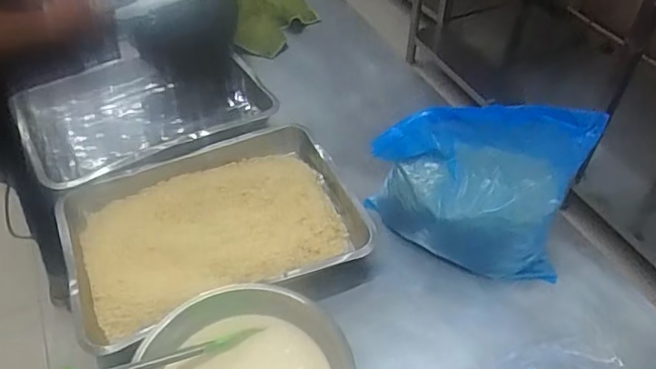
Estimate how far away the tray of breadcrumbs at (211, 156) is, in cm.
76.8
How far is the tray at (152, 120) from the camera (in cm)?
95.1
